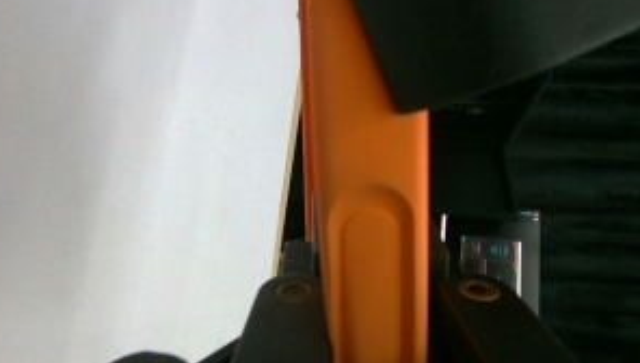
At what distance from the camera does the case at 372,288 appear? The case at 372,288 sits about 6.1 centimetres away.
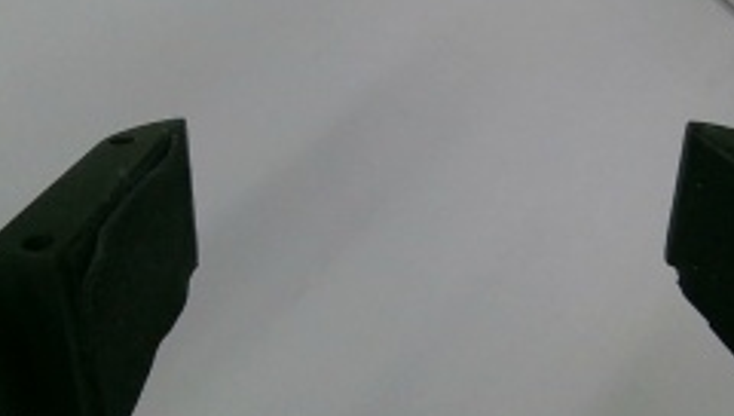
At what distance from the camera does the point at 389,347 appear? The point at 389,347 sits about 23.8 centimetres away.
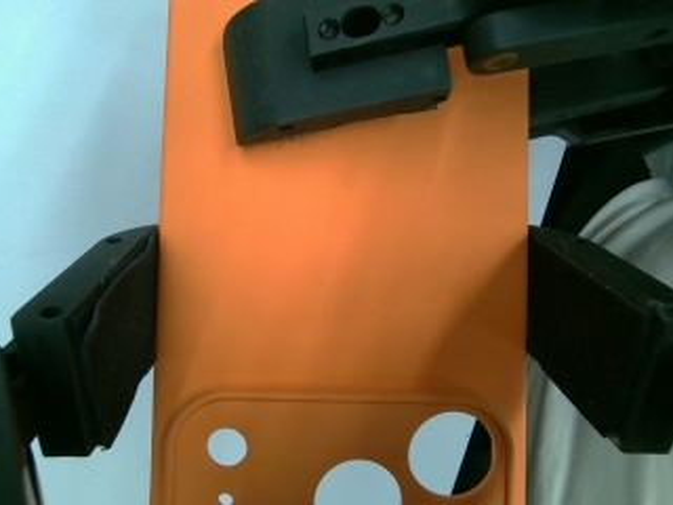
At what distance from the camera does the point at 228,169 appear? The point at 228,169 sits about 9.1 centimetres away.
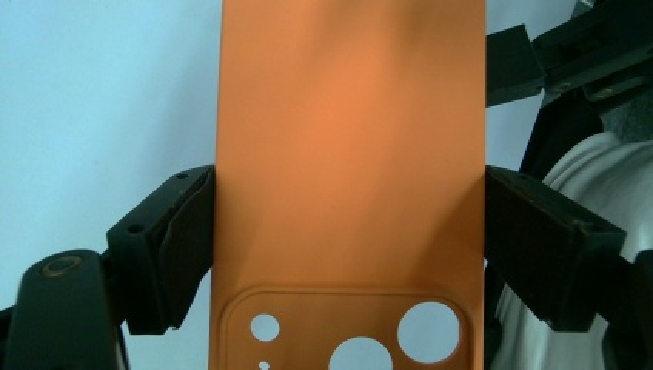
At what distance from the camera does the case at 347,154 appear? The case at 347,154 sits about 8.2 centimetres away.
